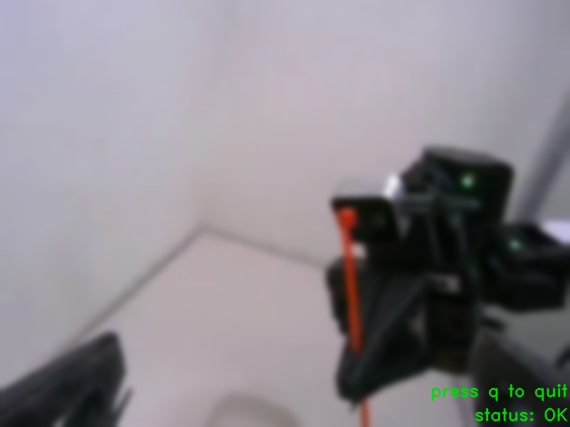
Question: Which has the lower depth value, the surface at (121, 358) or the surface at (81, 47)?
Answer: The surface at (121, 358)

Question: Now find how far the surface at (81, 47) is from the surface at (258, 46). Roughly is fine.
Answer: About 18 in

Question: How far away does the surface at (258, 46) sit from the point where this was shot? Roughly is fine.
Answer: About 34 in

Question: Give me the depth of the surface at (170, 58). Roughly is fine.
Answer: About 28 in

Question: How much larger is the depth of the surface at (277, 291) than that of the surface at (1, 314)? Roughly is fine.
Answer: About 16 in

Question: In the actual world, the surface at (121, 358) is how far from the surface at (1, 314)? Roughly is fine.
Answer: About 20 in

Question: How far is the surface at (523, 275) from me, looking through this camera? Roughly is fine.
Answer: About 11 in

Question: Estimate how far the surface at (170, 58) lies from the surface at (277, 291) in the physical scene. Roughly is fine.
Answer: About 22 in

